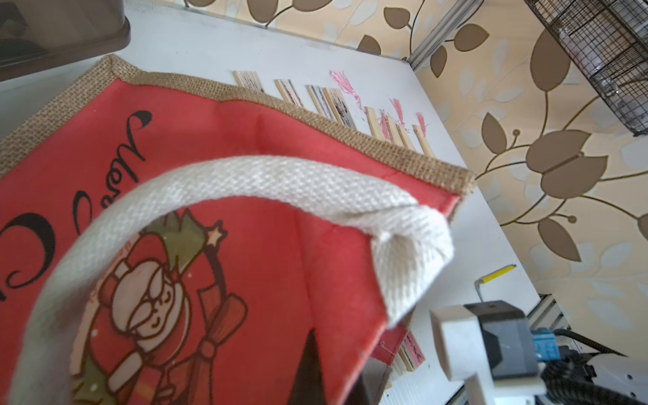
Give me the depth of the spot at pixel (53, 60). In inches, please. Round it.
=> 8 in
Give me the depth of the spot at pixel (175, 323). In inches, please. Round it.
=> 5 in
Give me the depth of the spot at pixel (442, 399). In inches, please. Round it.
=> 17 in
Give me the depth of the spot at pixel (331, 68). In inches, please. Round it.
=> 25 in
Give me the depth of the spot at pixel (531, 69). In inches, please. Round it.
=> 26 in
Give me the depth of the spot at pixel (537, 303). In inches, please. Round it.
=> 26 in
